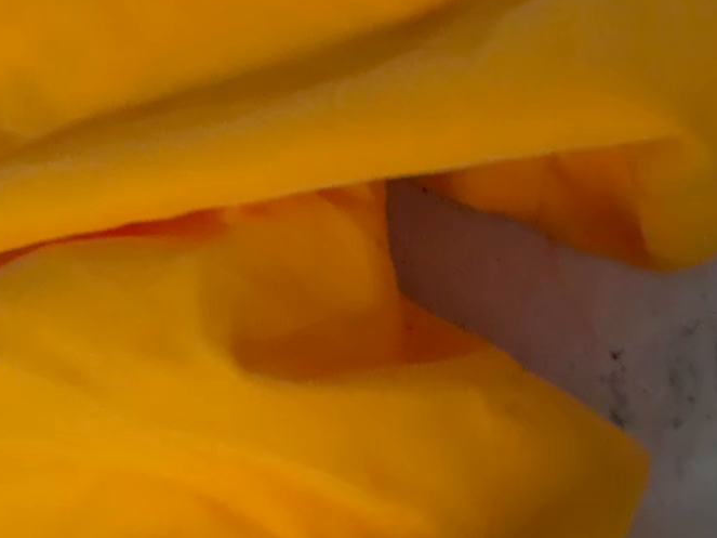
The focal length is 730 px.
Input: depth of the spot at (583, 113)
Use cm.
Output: 9.8 cm
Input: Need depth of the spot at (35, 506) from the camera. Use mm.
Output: 143 mm
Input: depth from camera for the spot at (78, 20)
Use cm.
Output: 14.0 cm
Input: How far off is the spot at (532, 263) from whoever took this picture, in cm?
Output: 12.6 cm
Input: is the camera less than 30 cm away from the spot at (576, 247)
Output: yes
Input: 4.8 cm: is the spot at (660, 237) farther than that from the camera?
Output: yes
